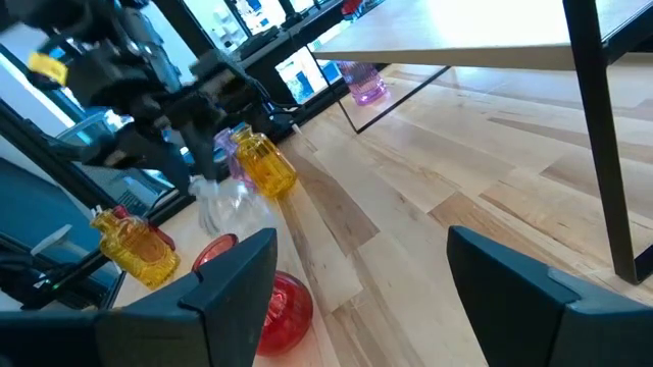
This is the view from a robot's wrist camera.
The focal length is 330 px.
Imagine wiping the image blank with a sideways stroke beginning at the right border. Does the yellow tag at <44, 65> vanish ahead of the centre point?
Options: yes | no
no
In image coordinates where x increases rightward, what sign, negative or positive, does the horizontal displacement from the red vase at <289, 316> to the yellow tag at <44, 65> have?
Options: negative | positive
negative
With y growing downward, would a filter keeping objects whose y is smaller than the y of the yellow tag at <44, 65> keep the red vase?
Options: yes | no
no
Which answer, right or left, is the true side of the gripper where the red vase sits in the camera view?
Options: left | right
left
